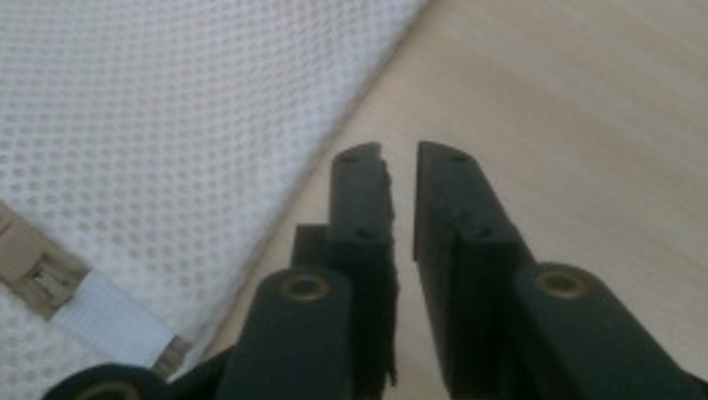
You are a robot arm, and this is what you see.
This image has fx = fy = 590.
> What's the 3D distance pixel (20, 246) to pixel (240, 99) (metres)?
0.068 m
> How far off is pixel (137, 140) from whoever took this picture (metres)?
0.162 m
> Roughly how far is pixel (137, 140) from pixel (36, 314) in the actual scene (metres)?
0.051 m
> Pixel (20, 246) is how far from the camera (metres)?
0.147 m
